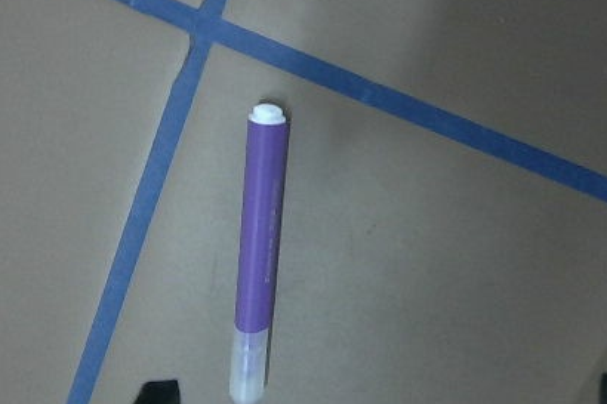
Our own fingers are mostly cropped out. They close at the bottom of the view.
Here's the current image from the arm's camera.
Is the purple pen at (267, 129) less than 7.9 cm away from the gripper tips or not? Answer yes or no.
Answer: No.
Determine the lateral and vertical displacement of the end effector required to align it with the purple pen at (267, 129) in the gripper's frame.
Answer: Left 4.0 cm and up 5.1 cm.
